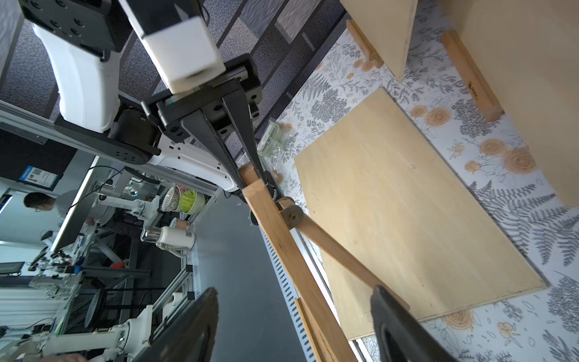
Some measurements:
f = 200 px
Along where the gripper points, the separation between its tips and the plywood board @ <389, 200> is 29.1 centimetres.
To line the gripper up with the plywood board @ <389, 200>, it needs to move 19.3 centimetres to the right.
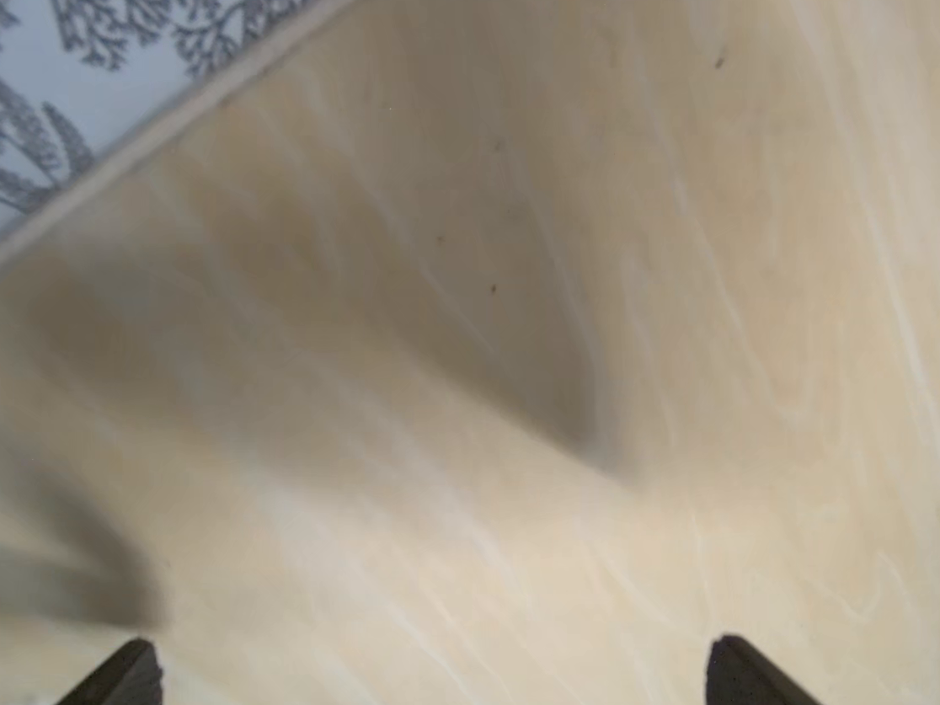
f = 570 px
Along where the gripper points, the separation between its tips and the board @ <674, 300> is 4.0 centimetres.
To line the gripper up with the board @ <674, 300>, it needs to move 4.8 centimetres to the right.
